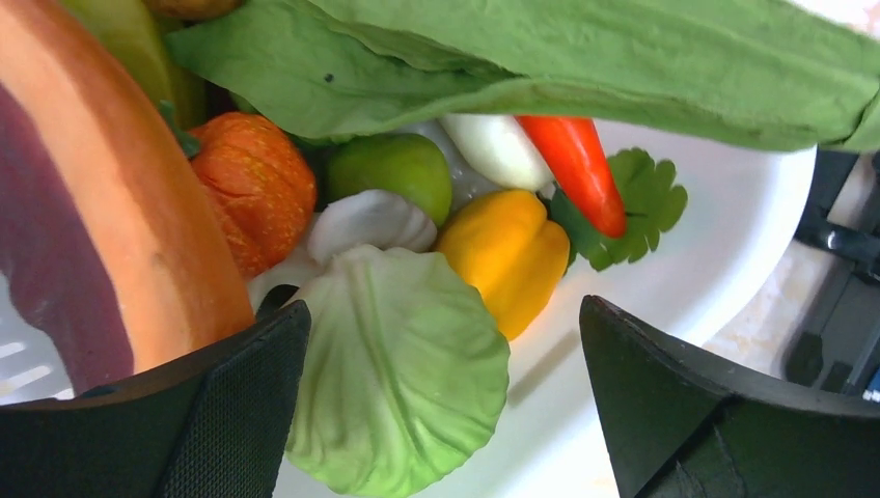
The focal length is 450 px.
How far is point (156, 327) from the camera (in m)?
0.12
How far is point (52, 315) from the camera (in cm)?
14.4
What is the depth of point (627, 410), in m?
0.11
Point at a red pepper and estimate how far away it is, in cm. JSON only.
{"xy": [564, 137], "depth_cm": 21.4}
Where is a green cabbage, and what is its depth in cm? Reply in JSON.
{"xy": [402, 399], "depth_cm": 15.1}
